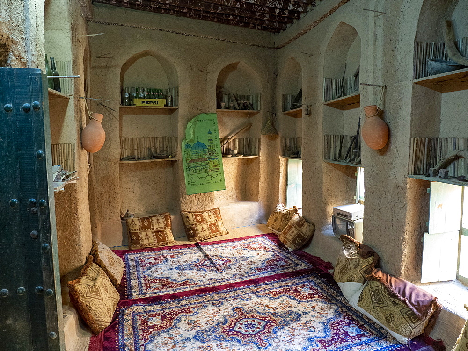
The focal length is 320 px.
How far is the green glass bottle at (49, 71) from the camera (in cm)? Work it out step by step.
Endpoints: (46, 54), (49, 88)
Physical size ≈ 29.1 cm
Apparent size = √((49 − 46)² + (88 − 54)²) = 34 px
Distance = focal length × physical size / apparent size = 320 × 29.1 / 34 = 273.9 cm
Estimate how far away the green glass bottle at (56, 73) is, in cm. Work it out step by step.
Endpoints: (52, 57), (58, 91)
Physical size ≈ 31.5 cm
Apparent size = √((58 − 52)² + (91 − 57)²) = 35 px
Distance = focal length × physical size / apparent size = 320 × 31.5 / 35 = 288.0 cm
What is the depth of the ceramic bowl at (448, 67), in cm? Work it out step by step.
Endpoints: (427, 69), (465, 66)
Physical size ≈ 33.5 cm
Apparent size = √((465 − 427)² + (69 − 66)²) = 38 px
Distance = focal length × physical size / apparent size = 320 × 33.5 / 38 = 282.1 cm
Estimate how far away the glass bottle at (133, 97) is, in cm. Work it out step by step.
Endpoints: (134, 87), (133, 105)
Physical size ≈ 30.8 cm
Apparent size = √((134 − 133)² + (105 − 87)²) = 18 px
Distance = focal length × physical size / apparent size = 320 × 30.8 / 18 = 547.6 cm
